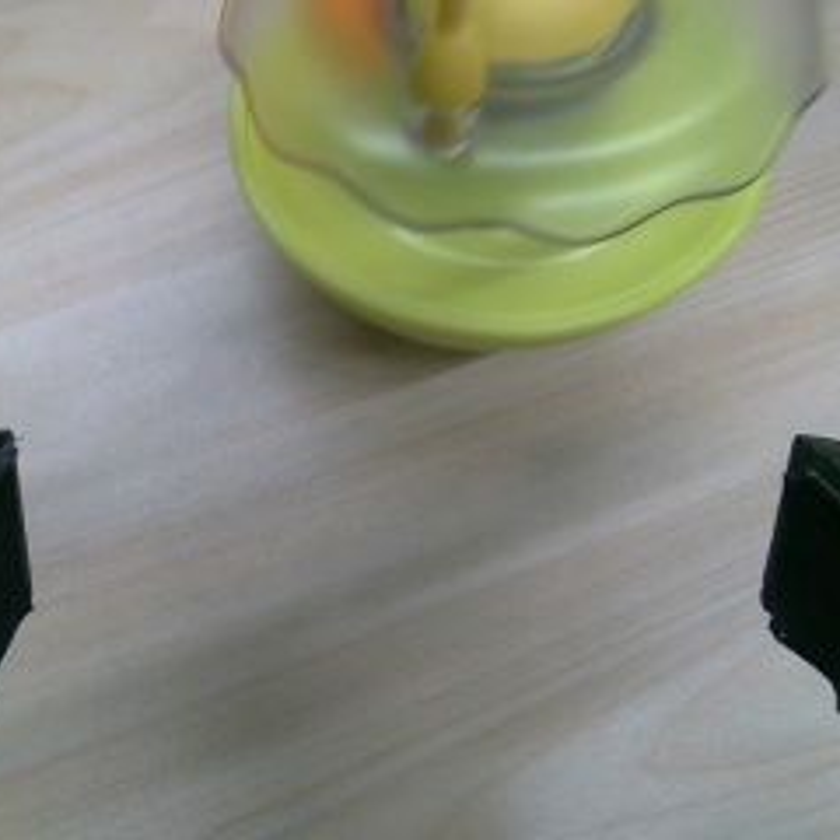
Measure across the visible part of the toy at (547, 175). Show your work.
Actual size: about 7.4 cm
Opposite edges: (236, 175), (761, 175)
Size in pixels = 761 - 236 = 525 px
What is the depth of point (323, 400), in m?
0.151
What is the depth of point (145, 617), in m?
0.140
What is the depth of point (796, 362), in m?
0.152
